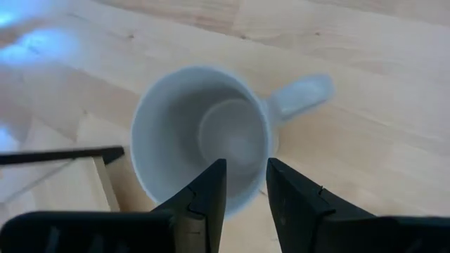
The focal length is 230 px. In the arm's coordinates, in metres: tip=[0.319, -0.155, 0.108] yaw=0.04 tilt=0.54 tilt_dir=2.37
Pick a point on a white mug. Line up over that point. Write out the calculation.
White mug: pixel (204, 121)
Going straight down, the gripper lands at: (284, 152)
Gap right in the picture ≈ -0.079 m
Gap up in the picture ≈ 0.029 m
Picture right, in the arm's axes = (cos(yaw), sin(yaw)) = (cos(0.04), sin(0.04)) = (0.999, 0.040)
Picture up, in the arm's axes = (-sin(yaw), cos(yaw)) = (-0.040, 0.999)
Move = gap right × picture right + gap up × picture up = -0.079 × (0.999, 0.040) + 0.029 × (-0.040, 0.999) = (-0.080, 0.026) m
New position = tip + move = (0.319, -0.155) + (-0.080, 0.026) = (0.239, -0.129) m
Length of the move = √((-0.080)² + 0.026²) = 0.084 m
Lined up before moving (within 0.02 m)? 0.084 ≥ 0.02, so no
